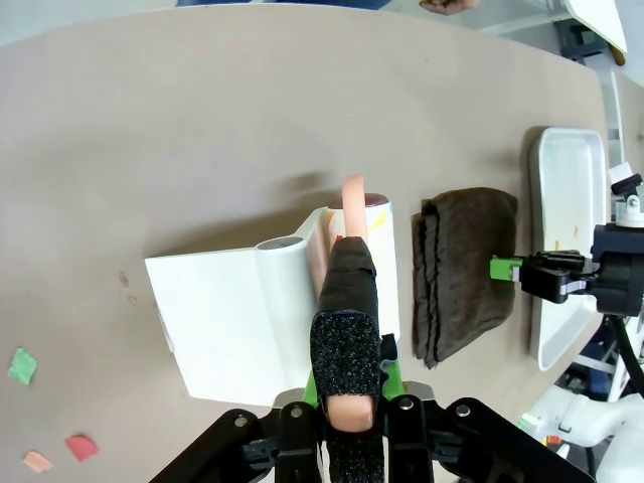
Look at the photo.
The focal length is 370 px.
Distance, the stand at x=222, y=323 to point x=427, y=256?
20.0 cm
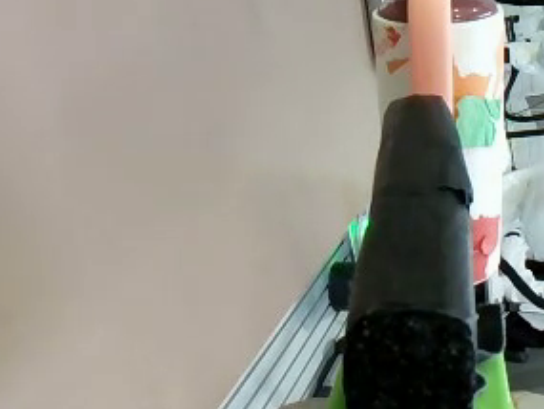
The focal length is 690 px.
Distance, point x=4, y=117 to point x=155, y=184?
13.1 cm
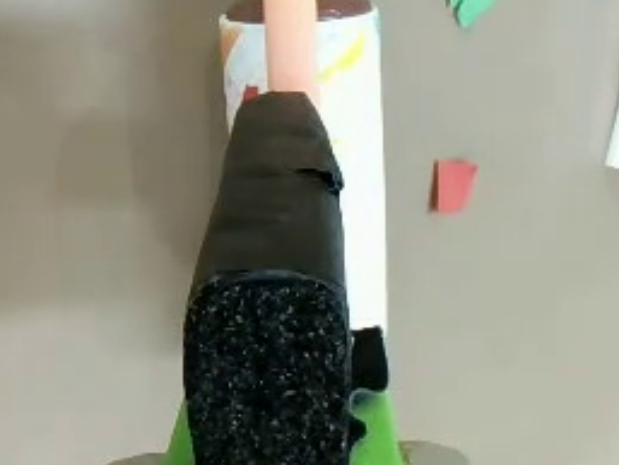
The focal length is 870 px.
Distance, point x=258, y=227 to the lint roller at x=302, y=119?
4.4 cm
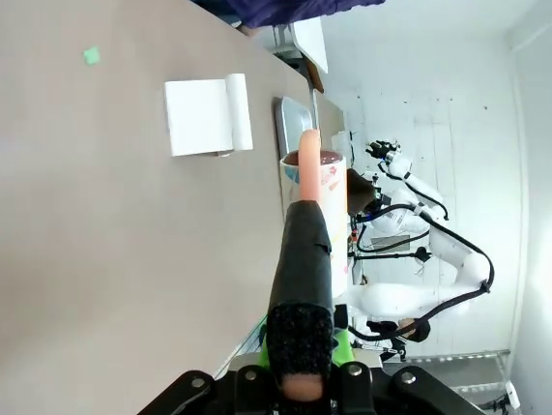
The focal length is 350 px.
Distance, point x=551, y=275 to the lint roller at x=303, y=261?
354.1 cm
